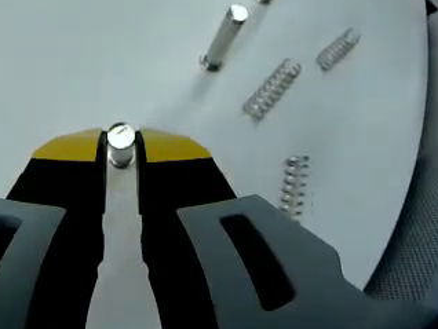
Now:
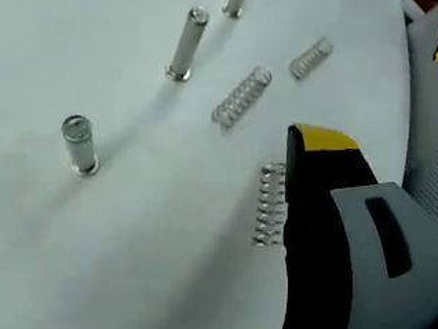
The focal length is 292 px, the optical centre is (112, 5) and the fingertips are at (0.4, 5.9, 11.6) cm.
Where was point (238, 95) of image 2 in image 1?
[269, 88]
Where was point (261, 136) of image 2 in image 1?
[288, 128]
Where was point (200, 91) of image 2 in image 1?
[232, 82]
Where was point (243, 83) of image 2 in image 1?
[273, 75]
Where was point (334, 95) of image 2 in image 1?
[357, 87]
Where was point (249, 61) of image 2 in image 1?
[279, 51]
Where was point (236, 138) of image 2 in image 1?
[265, 130]
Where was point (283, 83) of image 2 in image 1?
[310, 74]
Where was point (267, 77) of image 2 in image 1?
[296, 69]
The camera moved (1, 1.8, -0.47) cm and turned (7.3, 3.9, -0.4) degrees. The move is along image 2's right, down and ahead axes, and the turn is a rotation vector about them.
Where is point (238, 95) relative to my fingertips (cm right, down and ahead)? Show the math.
In image 1: (269, 88)
Lens distortion: too large to triangulate
Depth ~ 17.3 cm
Right of the camera ~ 8.3 cm
Down from the camera ~ 5.9 cm
Offset = (right, down, depth) - fingertips = (8.3, 5.9, 17.3) - (0.4, 5.9, 11.6) = (7.9, 0.0, 5.7) cm
Would closing now pinch that exact spot? no
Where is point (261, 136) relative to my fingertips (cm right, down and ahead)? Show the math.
In image 1: (288, 128)
Lens distortion: too large to triangulate
Depth ~ 15.7 cm
Right of the camera ~ 9.6 cm
Down from the camera ~ 8.5 cm
Offset = (right, down, depth) - fingertips = (9.6, 8.5, 15.7) - (0.4, 5.9, 11.6) = (9.2, 2.6, 4.1) cm
Would closing now pinch that exact spot? no
